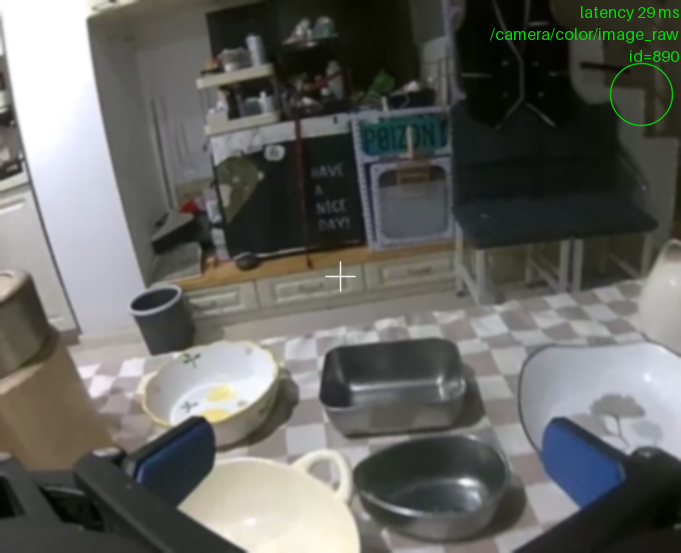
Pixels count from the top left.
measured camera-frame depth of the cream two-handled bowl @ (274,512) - 359 mm
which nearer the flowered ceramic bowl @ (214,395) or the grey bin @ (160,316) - The flowered ceramic bowl
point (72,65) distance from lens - 1719 mm
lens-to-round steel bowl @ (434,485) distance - 379 mm
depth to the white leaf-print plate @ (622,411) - 408 mm
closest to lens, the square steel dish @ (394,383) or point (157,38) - The square steel dish @ (394,383)
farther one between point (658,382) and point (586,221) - Point (586,221)
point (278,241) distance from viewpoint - 2192 mm
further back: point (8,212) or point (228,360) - Point (8,212)
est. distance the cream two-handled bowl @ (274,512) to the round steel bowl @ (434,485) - 133 mm
